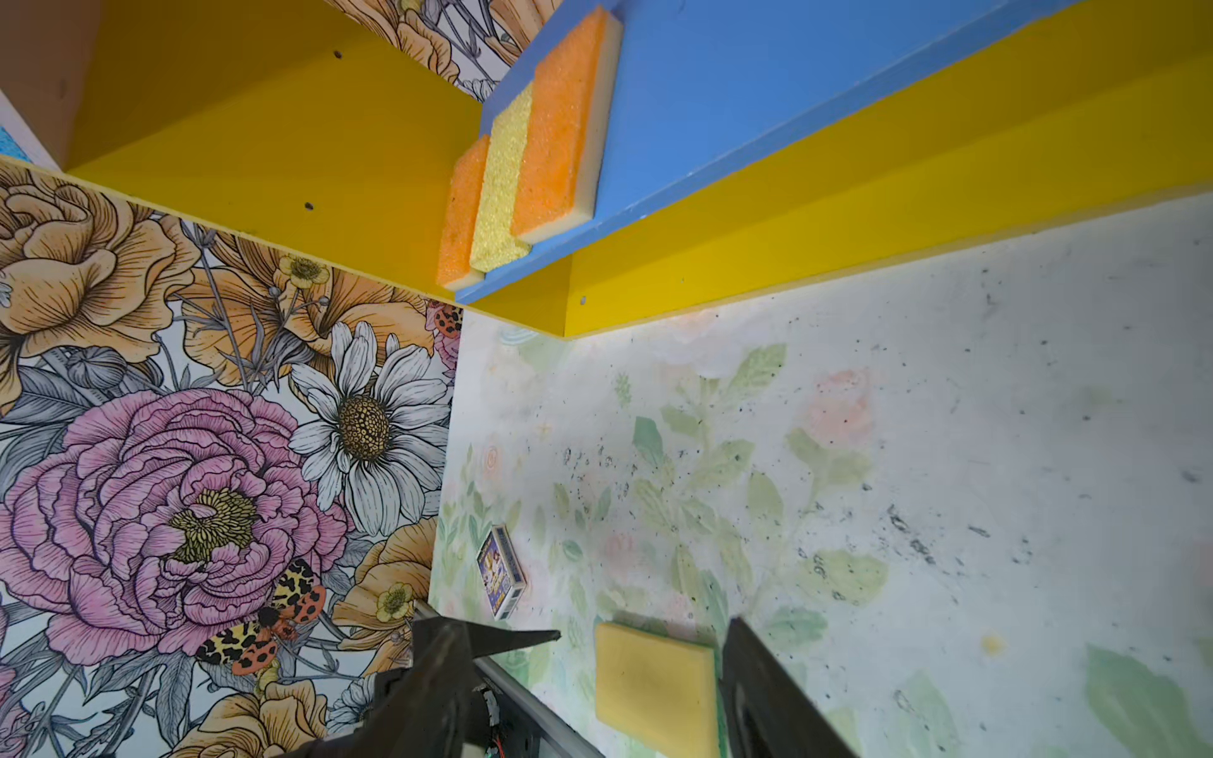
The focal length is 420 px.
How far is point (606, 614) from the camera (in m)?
0.395
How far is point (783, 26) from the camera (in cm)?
17.0
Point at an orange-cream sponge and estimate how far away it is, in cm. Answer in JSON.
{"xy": [575, 74], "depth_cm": 25.4}
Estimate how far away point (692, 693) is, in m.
0.293
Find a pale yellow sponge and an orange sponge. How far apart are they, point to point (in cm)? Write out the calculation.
Pale yellow sponge: at (494, 248), depth ≈ 31.9 cm
Orange sponge: at (457, 275), depth ≈ 36.8 cm
Difference across the image ≈ 4.5 cm
Depth difference = 36.8 - 31.9 = 4.9 cm
Distance = sqrt(difference across the image^2 + depth difference^2) = sqrt(4.5^2 + 4.9^2) = 6.7 cm
